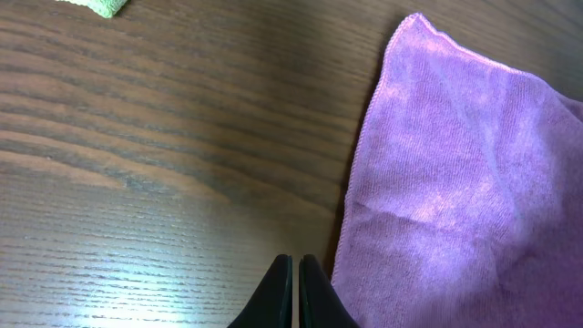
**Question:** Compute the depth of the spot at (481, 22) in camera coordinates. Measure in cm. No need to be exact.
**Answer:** 25

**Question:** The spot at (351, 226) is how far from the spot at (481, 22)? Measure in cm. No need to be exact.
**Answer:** 21

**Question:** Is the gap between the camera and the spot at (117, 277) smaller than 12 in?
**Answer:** yes

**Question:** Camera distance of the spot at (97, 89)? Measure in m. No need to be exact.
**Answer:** 0.17

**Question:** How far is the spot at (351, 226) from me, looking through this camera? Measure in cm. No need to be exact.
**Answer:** 21

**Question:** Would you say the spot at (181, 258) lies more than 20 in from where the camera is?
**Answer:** no

